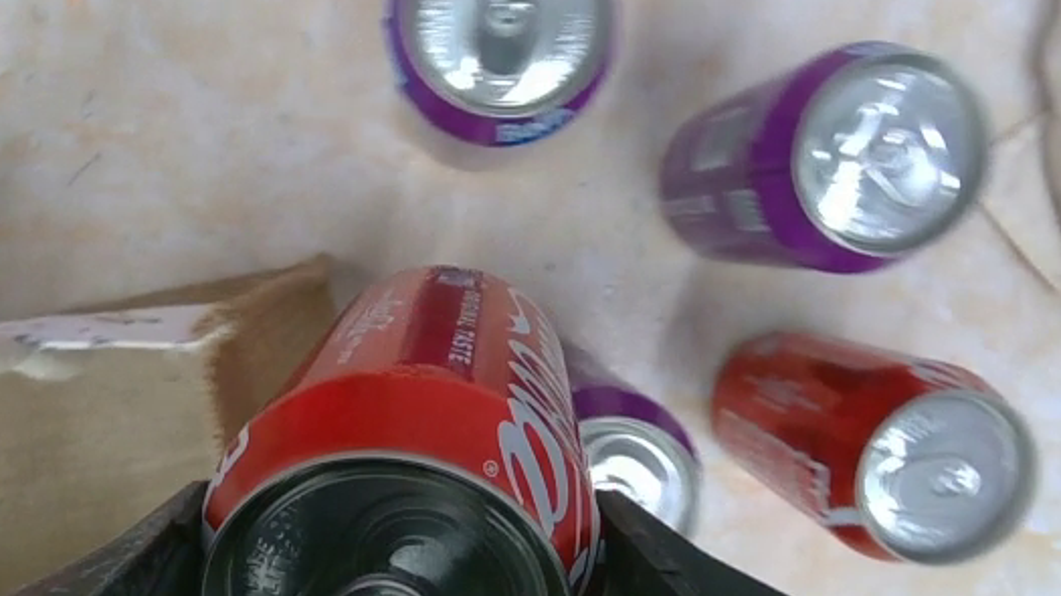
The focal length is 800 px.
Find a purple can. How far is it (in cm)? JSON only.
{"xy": [845, 160], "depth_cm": 21.3}
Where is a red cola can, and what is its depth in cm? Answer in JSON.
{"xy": [405, 524], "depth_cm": 11.1}
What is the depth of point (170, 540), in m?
0.111
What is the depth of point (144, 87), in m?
0.313
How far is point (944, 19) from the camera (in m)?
0.313
